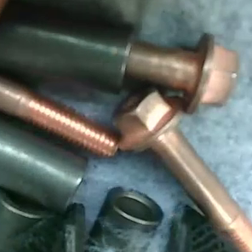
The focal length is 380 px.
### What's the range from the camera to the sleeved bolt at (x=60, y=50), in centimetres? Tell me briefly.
Looking through the camera, the sleeved bolt at (x=60, y=50) is about 8.6 cm away.

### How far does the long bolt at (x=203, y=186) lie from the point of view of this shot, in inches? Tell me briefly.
The long bolt at (x=203, y=186) appears at a camera distance of 4.0 in.

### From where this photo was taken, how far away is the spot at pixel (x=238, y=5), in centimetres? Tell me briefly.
Seen from the camera, the spot at pixel (x=238, y=5) lies at a depth of 9.5 cm.

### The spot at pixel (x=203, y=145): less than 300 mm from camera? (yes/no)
yes

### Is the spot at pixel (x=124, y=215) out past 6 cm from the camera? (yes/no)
yes

